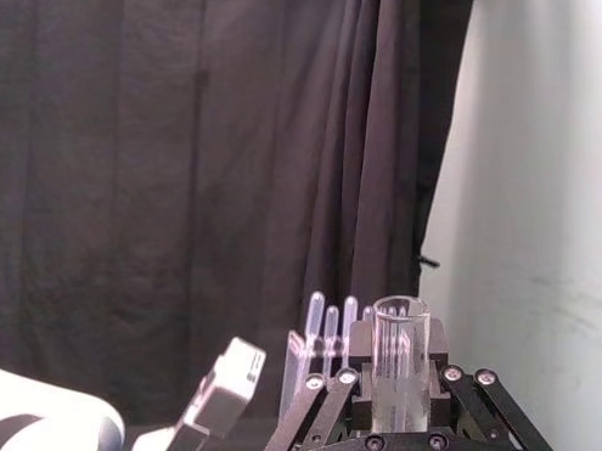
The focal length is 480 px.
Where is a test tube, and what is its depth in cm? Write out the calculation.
Location: (409, 395)
Edge pixels: (373, 364), (428, 364)
Size in the image = 428 − 373 = 55 px
Actual size ≈ 1.7 cm
Distance from the camera = focal length × actual size ÷ size in the image = 480 × 1.7 ÷ 55 = 14.8 cm
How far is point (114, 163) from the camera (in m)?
1.166
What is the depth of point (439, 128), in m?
1.287
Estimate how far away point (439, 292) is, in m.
1.438
